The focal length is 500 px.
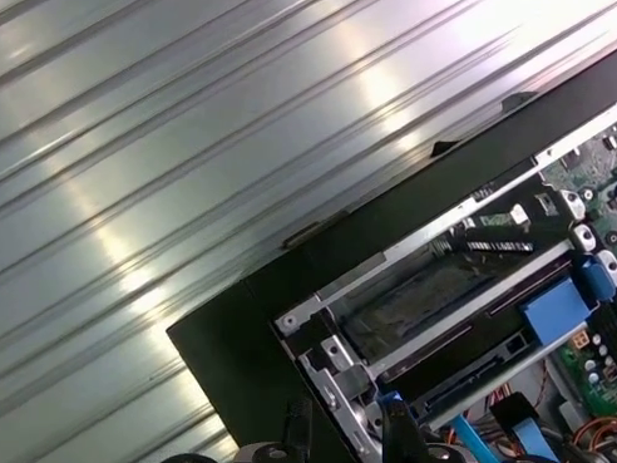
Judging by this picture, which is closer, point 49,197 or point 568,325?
point 568,325

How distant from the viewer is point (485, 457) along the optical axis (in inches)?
9.64

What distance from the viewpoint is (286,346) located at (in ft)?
0.64

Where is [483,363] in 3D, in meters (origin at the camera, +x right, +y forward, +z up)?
(0.077, 0.217, -0.058)

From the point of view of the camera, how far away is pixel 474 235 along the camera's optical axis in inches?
12.92

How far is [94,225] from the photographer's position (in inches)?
14.13

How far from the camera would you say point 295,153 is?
36.8cm

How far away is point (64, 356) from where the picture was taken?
35.6 centimetres

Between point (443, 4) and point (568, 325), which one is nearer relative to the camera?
point (568, 325)

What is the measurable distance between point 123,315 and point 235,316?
201mm

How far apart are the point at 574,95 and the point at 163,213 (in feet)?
0.89

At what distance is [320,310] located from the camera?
0.651 feet

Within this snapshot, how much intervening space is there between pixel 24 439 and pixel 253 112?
28.5 cm

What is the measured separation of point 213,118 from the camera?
364 millimetres

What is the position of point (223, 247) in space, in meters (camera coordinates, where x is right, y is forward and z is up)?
(-0.062, 0.364, -0.012)

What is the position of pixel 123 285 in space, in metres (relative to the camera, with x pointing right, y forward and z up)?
(-0.133, 0.360, -0.039)

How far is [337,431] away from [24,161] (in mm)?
296

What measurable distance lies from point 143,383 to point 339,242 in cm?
23.5

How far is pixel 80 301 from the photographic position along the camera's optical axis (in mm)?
358

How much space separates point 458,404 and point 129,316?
0.788 feet
